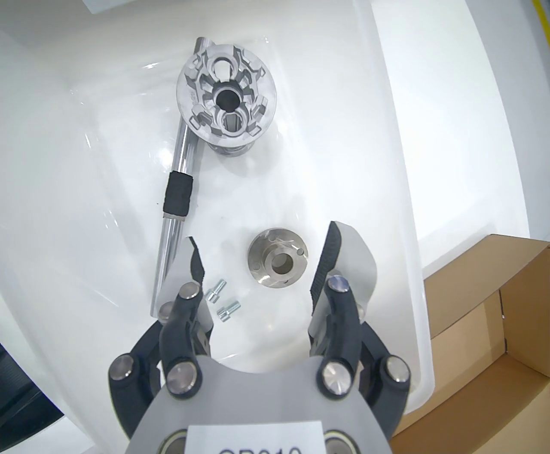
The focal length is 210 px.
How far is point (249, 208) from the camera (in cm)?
19.0
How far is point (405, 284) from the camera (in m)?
0.227
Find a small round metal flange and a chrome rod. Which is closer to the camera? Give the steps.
Small round metal flange: at (278, 264), depth ≈ 19.3 cm
Chrome rod: at (173, 214), depth ≈ 16.6 cm
Depths: 16.6 < 19.3
Closer: chrome rod
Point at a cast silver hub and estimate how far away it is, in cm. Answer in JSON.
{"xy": [226, 107], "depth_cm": 12.6}
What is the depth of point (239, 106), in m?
0.126
